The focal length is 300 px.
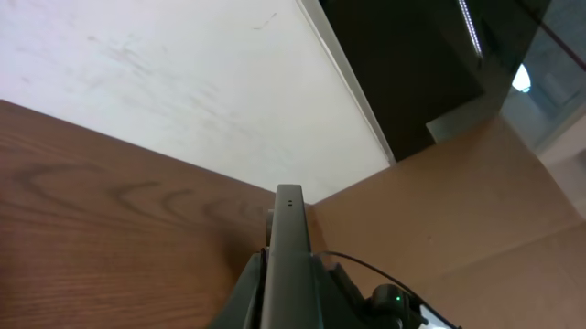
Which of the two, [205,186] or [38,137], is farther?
[205,186]

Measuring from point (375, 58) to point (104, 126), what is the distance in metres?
0.531

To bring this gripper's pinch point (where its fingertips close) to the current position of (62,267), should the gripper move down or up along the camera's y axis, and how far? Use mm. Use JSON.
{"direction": "down", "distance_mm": 81}

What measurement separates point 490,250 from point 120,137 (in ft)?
3.426

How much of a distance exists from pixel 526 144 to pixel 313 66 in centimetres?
83.3

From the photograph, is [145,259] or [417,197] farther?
[417,197]

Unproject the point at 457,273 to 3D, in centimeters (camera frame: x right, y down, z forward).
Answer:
(52.1, 35.0, 95.1)

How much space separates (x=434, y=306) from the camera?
0.959 m

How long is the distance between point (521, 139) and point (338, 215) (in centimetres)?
67.2

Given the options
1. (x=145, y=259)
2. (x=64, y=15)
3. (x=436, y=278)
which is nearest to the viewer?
(x=64, y=15)

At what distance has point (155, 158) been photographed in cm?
54.6

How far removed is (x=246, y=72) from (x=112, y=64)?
0.591ft

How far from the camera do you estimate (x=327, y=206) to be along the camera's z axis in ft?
4.031

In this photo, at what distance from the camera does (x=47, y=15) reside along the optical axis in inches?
11.66

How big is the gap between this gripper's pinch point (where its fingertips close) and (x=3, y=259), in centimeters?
34.7

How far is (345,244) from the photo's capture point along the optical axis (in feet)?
3.779

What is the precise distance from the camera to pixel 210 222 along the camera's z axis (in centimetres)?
60.1

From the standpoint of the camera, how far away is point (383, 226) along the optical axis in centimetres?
110.1

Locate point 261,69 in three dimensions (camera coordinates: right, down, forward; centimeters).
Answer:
(-5.3, -15.0, 46.7)

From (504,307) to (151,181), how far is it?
3.348 feet

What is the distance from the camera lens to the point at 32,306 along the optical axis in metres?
0.290

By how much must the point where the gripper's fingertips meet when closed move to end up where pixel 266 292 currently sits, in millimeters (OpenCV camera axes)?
(-6, -3, -23)

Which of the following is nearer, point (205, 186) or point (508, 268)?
point (205, 186)

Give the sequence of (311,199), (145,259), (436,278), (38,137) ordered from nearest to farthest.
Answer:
(38,137) → (145,259) → (436,278) → (311,199)

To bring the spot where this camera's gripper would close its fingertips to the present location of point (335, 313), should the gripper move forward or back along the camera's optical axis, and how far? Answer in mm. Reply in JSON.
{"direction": "back", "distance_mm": 35}

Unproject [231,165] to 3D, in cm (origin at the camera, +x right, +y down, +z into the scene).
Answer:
(-15.3, 0.2, 70.9)

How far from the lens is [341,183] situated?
1137mm
